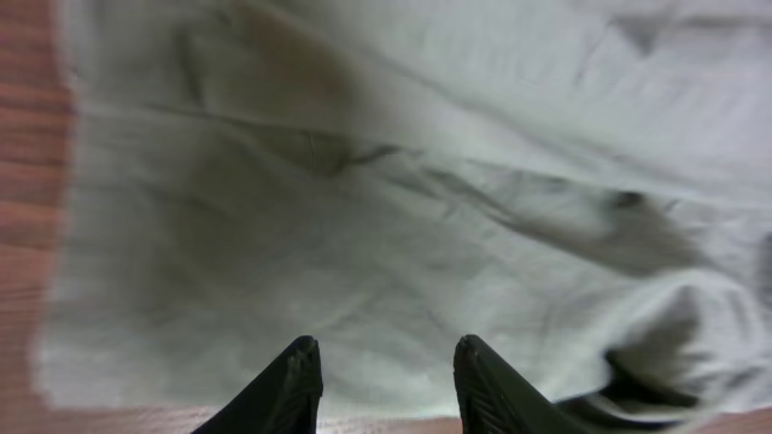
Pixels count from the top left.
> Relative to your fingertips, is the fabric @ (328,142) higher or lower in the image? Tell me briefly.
The fabric @ (328,142) is higher in the image.
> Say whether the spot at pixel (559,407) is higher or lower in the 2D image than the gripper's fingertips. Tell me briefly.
The spot at pixel (559,407) is lower in the 2D image.
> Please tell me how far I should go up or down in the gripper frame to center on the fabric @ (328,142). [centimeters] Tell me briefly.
A correction of 2.6 cm up.
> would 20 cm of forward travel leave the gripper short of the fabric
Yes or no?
No
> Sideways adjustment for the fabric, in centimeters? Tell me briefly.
About 2.6 cm to the left, I think.
